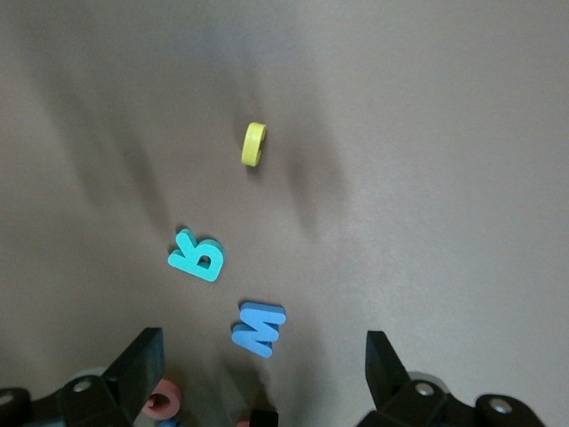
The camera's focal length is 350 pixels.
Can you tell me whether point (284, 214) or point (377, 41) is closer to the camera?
point (377, 41)
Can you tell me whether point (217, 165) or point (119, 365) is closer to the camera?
point (119, 365)
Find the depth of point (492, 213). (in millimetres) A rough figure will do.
217 mm
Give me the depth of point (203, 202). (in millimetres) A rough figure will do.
219 mm
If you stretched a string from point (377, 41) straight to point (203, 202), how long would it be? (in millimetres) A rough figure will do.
138 mm
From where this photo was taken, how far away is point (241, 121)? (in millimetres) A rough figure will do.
203 mm
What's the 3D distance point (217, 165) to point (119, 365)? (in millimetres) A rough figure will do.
126 mm
